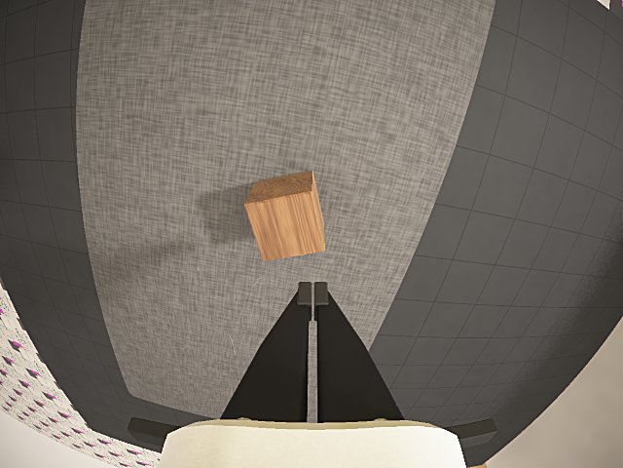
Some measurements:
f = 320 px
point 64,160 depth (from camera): 20.6 centimeters.
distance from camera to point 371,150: 20.5 centimeters.
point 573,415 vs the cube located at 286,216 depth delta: 16.6 centimeters.
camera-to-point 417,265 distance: 25.0 centimeters.
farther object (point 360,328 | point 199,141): Point 360,328.
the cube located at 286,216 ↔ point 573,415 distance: 58.9 centimeters.
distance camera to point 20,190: 21.8 centimeters.
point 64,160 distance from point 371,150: 24.7 centimeters.
